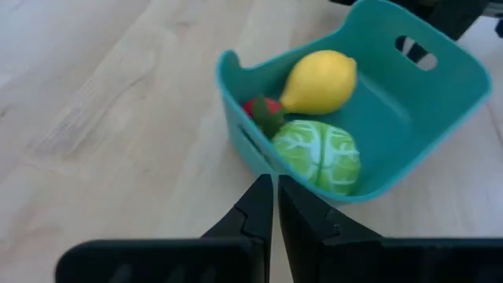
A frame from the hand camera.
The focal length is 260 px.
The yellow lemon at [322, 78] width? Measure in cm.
The real-world width of the yellow lemon at [322, 78] is close to 4.3cm.
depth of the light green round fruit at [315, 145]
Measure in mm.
The estimated depth of the light green round fruit at [315, 145] from the camera is 139mm.
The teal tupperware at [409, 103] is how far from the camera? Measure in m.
Seen from the camera, the teal tupperware at [409, 103] lies at a depth of 0.193m.
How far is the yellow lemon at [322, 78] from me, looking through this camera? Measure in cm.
From the viewpoint of this photo, the yellow lemon at [322, 78] is 16.2cm away.
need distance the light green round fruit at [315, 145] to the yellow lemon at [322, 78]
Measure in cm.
The estimated distance from the yellow lemon at [322, 78] to the light green round fruit at [315, 145] is 5.0cm.
